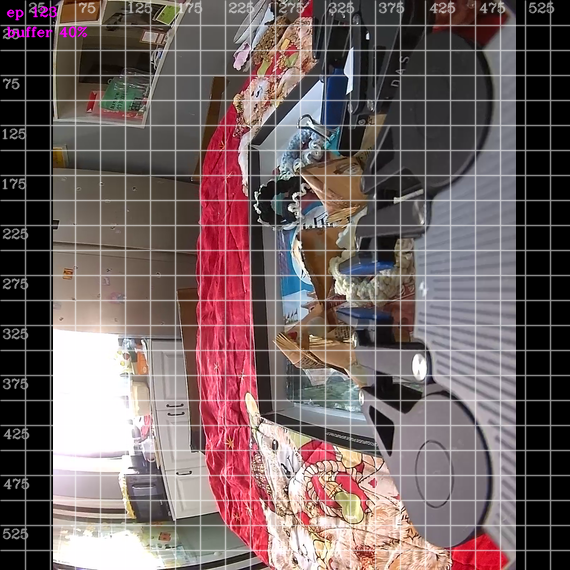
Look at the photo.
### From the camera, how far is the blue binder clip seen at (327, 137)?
215 mm

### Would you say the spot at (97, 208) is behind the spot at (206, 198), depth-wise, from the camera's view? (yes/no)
yes

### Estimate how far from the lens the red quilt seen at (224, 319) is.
412 mm

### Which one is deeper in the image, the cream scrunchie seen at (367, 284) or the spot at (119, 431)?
the spot at (119, 431)

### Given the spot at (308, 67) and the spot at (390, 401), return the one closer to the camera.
the spot at (390, 401)

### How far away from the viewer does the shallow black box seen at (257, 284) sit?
267 mm

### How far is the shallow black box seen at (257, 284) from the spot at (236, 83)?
662 mm

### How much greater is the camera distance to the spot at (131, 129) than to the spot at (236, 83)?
445 mm

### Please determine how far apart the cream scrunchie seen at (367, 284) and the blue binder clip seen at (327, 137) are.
149 mm

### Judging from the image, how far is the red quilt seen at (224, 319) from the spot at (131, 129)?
1254 mm

